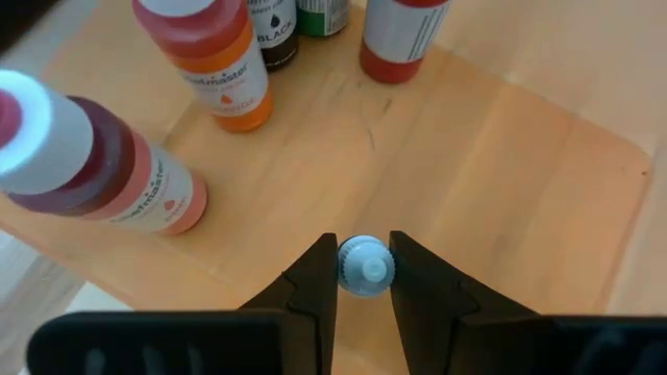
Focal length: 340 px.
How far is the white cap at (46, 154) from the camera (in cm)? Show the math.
True size ≈ 2.4 cm
Opposite edges: (46, 88), (46, 191)
Size in the image = 191 - 88 = 103 px
Distance = focal length * true size / size in the image = 340 * 2.4 / 103 = 7.9 cm
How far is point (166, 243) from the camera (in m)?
0.16
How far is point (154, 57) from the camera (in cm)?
18.4
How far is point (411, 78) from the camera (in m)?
0.18
